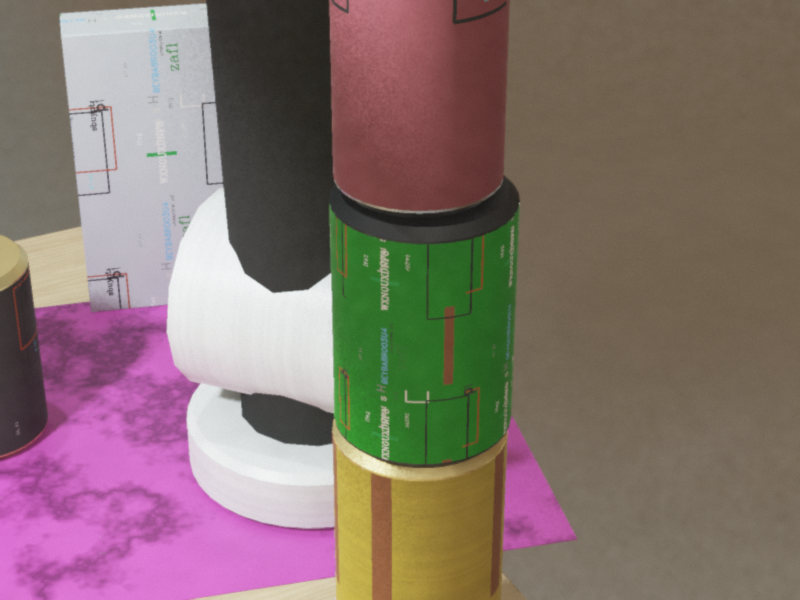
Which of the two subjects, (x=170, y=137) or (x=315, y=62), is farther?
(x=170, y=137)

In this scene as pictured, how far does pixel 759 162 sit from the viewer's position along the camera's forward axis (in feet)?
9.275

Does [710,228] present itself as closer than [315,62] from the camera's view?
No

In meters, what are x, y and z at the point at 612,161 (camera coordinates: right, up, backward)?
(0.356, 0.232, -2.830)

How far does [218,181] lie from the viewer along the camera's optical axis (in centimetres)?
104.1

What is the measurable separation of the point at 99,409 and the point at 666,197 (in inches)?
73.04

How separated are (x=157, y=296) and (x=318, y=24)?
0.357 m

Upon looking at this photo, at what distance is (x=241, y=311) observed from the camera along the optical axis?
0.843 metres

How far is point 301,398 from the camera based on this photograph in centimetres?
86.5

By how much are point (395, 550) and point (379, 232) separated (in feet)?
0.488

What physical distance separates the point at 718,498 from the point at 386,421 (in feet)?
4.679

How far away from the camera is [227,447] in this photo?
0.883 m

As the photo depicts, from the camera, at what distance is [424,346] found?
2.126 feet

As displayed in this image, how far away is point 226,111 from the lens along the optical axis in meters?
0.798

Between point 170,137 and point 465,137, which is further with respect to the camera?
point 170,137

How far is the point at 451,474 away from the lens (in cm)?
68.5

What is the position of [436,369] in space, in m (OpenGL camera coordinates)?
(0.014, -0.027, -0.654)
